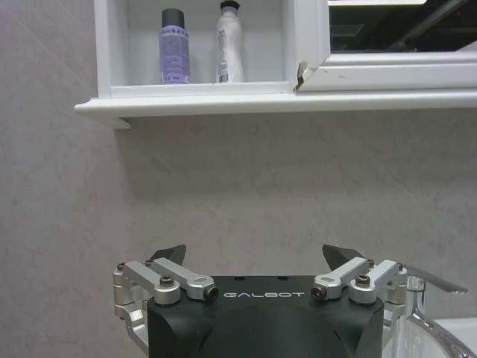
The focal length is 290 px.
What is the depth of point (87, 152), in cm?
51.1
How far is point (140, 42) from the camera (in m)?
0.505
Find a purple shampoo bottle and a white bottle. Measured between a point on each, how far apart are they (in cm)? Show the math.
Purple shampoo bottle: pixel (173, 36), depth ~ 43.2 cm
White bottle: pixel (229, 26), depth ~ 46.2 cm
Difference in the image plane ~ 8.8 cm
Depth difference = 46.2 - 43.2 = 3.0 cm
Total distance = sqrt(difference in the image plane**2 + depth difference**2) = sqrt(8.8**2 + 3.0**2) = 9.3 cm
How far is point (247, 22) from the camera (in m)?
0.514
